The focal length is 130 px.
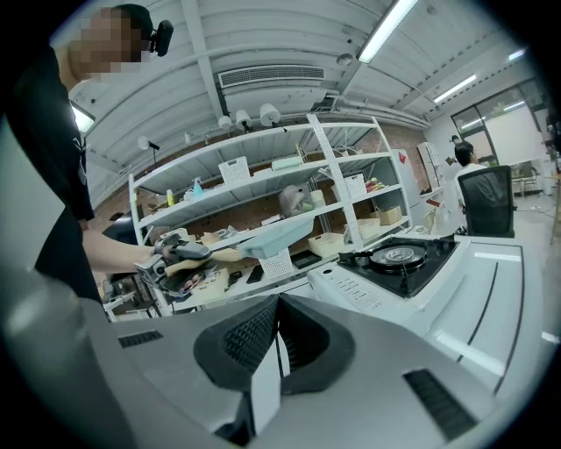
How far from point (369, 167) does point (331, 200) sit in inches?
33.66

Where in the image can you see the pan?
[279, 234]

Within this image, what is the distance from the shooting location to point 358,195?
4.092 feet

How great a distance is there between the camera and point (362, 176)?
1.249 metres

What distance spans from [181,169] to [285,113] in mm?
1683

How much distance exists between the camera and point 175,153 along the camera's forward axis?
1.531 m

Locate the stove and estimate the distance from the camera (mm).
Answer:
[394, 259], 238 mm

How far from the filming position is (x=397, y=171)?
1.311m

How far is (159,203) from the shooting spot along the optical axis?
1053mm

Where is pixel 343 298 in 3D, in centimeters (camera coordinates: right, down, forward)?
(10.5, 12.1, 19.6)

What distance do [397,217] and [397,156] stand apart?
3.063 feet

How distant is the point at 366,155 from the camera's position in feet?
4.059

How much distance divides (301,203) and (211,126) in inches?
66.54

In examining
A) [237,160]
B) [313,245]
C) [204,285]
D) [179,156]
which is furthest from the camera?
[179,156]

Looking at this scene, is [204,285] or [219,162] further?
[219,162]

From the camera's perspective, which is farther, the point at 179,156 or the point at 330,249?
the point at 179,156

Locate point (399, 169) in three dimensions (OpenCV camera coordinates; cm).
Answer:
(158.1, -76.4, 134.4)

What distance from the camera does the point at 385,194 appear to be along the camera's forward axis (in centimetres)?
166.7

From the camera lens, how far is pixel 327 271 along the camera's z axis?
31.5cm
